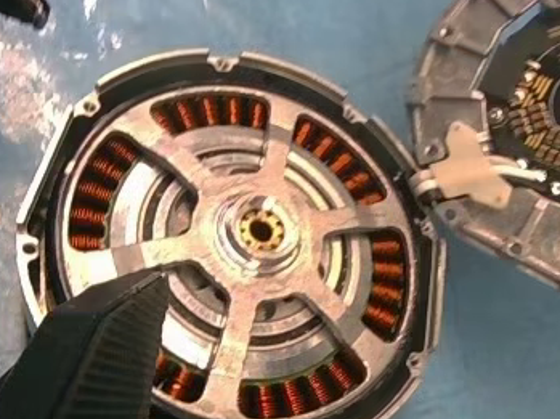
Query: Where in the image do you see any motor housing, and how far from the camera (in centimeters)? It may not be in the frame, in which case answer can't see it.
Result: (x=39, y=222), 12.5 centimeters
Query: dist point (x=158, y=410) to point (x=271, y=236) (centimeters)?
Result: 4.2 centimeters
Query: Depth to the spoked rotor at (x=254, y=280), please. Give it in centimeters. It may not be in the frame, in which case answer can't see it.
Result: 13.4 centimeters
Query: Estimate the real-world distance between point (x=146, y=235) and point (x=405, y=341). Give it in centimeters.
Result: 6.2 centimeters
